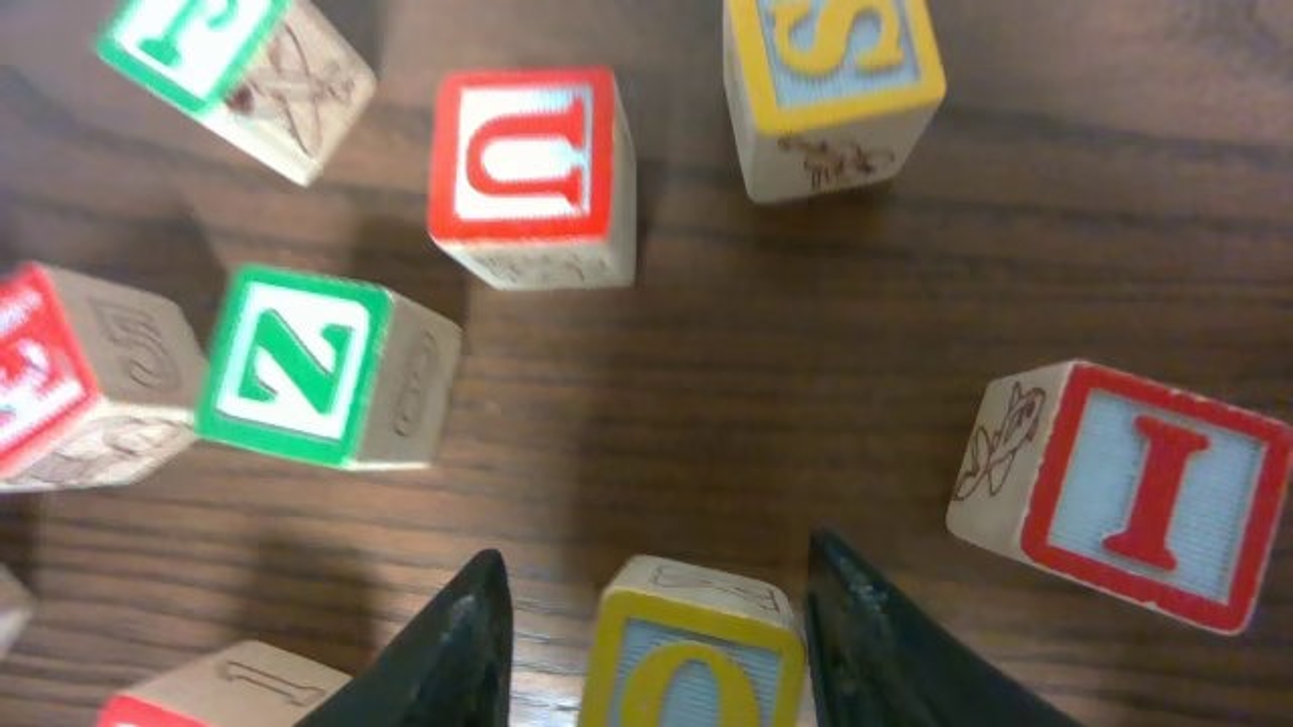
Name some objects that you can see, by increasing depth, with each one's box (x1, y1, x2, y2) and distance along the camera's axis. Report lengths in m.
1. red letter block: [948, 361, 1293, 634], 0.088 m
2. green letter block: [196, 267, 461, 469], 0.105 m
3. red letter block: [428, 69, 636, 289], 0.106 m
4. red letter block: [0, 265, 206, 493], 0.111 m
5. green letter block: [97, 0, 291, 117], 0.117 m

